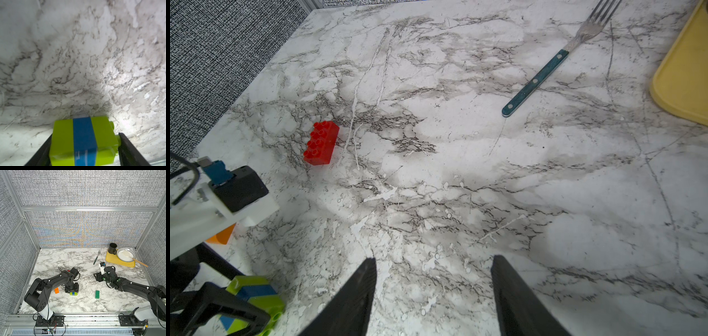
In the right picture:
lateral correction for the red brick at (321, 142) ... Left.
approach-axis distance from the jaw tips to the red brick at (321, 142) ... 206 mm.
